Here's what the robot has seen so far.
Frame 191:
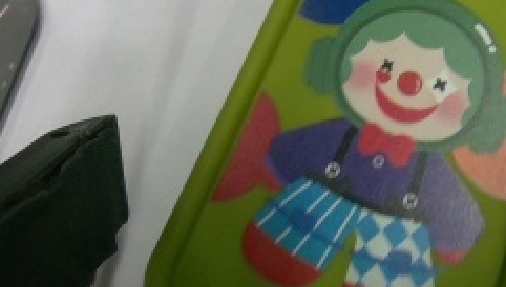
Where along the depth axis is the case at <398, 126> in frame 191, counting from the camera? 10.0 cm
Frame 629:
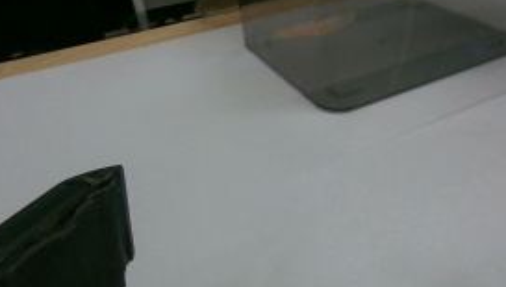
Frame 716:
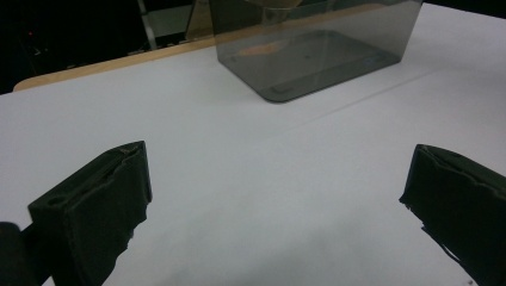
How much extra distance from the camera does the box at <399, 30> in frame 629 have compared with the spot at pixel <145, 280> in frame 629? 7.7 cm
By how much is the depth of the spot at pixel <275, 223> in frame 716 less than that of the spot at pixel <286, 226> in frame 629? 3.2 cm
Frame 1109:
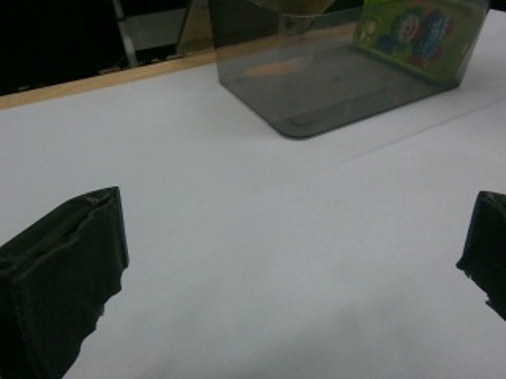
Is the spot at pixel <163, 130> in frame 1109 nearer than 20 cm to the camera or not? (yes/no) No
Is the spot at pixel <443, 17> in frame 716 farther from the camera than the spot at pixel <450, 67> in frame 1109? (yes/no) Yes
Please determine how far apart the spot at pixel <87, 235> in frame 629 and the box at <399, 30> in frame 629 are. 25.5 cm
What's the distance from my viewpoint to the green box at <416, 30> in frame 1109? 28.0 cm
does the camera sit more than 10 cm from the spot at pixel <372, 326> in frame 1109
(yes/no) Yes
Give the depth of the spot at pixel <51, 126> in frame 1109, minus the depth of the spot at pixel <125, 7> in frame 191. 19.6 cm
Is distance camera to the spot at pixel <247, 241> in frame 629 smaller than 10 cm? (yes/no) No
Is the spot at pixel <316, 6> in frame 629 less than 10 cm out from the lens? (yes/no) No
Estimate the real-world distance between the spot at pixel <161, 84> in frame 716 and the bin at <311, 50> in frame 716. 19.4 cm
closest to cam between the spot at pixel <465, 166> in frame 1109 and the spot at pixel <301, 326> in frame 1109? The spot at pixel <301, 326> in frame 1109
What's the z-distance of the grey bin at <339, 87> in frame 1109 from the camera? 27.7 cm
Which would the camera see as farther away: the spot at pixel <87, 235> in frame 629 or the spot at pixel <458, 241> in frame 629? The spot at pixel <458, 241> in frame 629
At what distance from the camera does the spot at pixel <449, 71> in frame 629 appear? 31.4 cm
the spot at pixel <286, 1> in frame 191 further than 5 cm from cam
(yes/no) Yes
